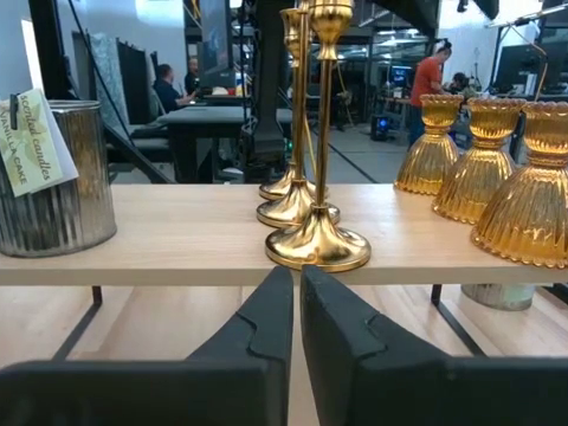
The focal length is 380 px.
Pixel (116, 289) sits 478 mm from the camera.
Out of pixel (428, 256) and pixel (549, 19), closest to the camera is pixel (428, 256).
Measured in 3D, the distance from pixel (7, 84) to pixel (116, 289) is 5268 mm.
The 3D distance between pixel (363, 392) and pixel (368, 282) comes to 173 mm.
